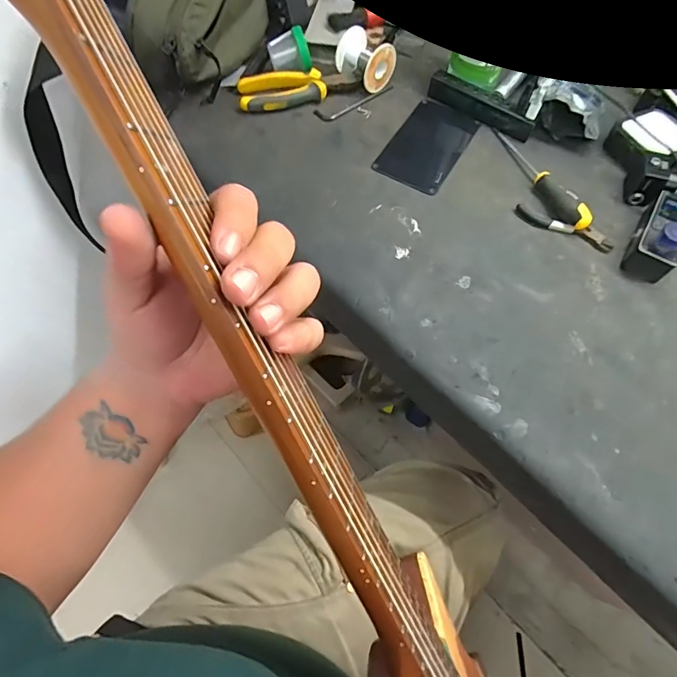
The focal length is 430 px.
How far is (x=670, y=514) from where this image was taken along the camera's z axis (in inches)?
13.29

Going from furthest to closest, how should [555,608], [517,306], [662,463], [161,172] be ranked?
[555,608] → [517,306] → [662,463] → [161,172]

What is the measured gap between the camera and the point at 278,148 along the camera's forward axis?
497 millimetres

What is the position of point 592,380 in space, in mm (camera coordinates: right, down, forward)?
(227, 38, 384)

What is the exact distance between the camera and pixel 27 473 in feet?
0.878

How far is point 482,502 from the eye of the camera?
1.537 feet

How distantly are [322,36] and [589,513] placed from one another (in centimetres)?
63.4

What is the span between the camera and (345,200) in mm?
474

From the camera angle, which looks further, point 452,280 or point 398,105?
point 398,105

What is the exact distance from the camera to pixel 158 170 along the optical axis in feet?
0.591

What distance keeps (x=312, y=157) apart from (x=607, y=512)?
45.2 cm

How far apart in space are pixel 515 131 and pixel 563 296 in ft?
0.753

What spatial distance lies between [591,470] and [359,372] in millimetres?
570

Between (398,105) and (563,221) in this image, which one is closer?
(563,221)

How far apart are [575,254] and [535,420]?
193 millimetres

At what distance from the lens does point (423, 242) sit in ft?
1.482

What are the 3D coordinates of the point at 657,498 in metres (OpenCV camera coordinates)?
(0.255, 0.128, 0.342)

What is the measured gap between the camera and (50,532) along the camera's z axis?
264mm

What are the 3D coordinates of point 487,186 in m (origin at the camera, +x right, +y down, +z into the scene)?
(0.169, -0.173, 0.486)

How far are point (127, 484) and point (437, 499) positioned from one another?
324 mm

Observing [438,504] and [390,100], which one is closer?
[438,504]

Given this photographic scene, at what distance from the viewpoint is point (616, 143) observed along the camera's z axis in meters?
0.507

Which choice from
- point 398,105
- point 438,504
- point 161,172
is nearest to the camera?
point 161,172
